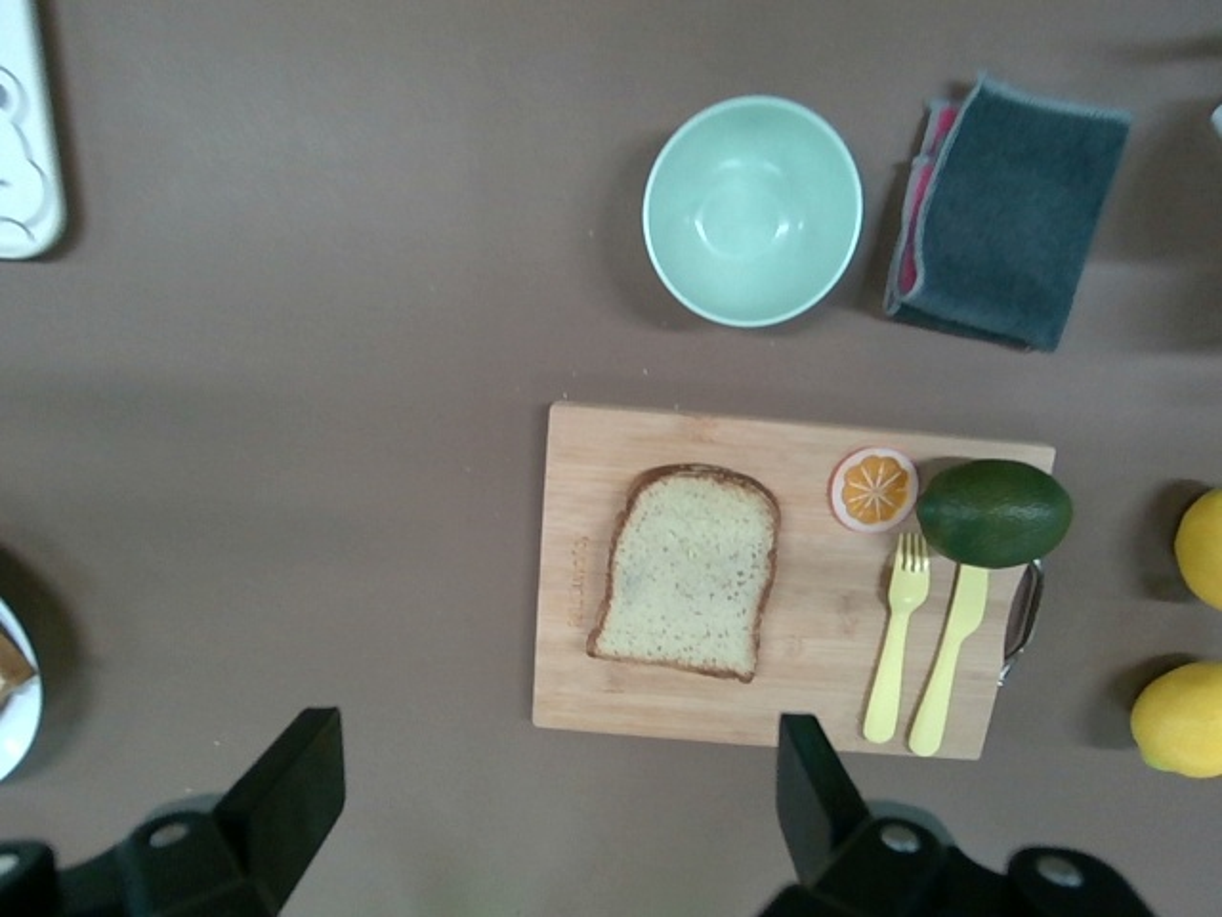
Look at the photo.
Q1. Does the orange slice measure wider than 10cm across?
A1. No

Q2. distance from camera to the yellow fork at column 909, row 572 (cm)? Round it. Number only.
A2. 49

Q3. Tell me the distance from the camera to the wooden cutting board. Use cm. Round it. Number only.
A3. 51

